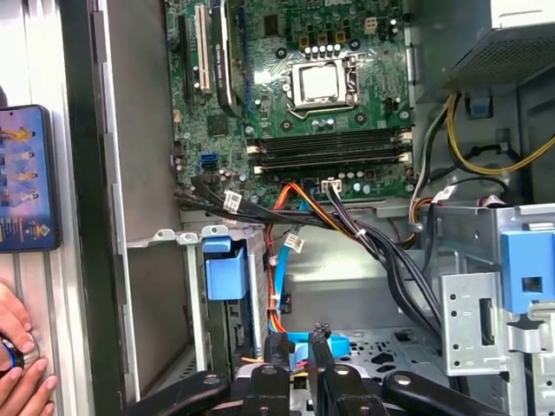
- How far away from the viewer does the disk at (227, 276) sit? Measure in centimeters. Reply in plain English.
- The depth is 21.8 cm.
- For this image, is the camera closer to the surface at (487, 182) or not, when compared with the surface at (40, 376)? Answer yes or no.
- yes
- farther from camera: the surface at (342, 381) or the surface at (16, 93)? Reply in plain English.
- The surface at (16, 93) is the more distant one.
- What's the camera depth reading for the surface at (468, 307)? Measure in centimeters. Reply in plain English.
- The camera is 20.0 cm from the surface at (468, 307).
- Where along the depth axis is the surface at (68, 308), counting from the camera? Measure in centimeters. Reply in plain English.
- I'd estimate 39.9 cm.
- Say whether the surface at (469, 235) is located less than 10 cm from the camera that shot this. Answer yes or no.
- no
